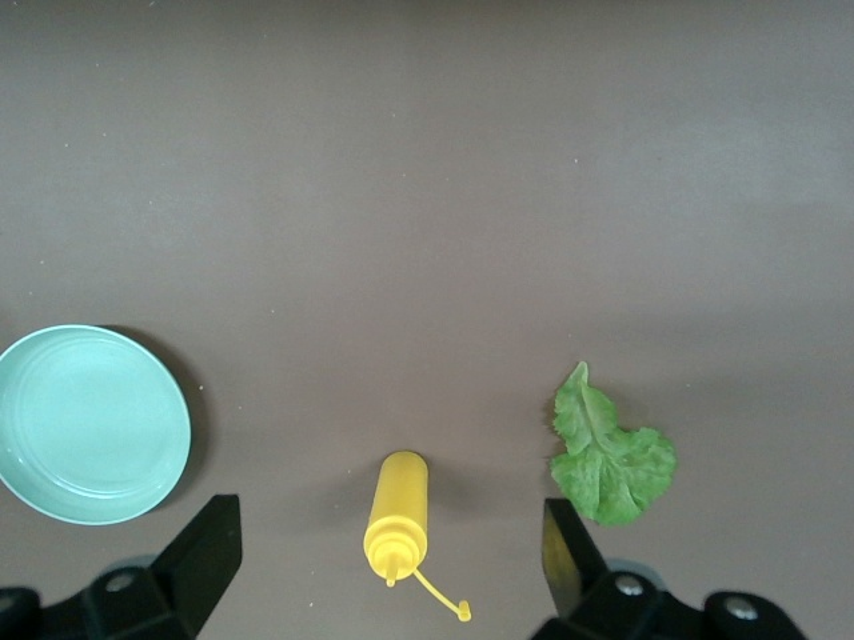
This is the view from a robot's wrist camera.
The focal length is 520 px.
### is the leaf on the gripper's right side
(yes/no)
yes

### is the yellow bottle on the gripper's right side
(yes/no)
no

### Would a 5 in advance of the TCP along its approach vector fall short of the yellow bottle? (yes/no)
yes

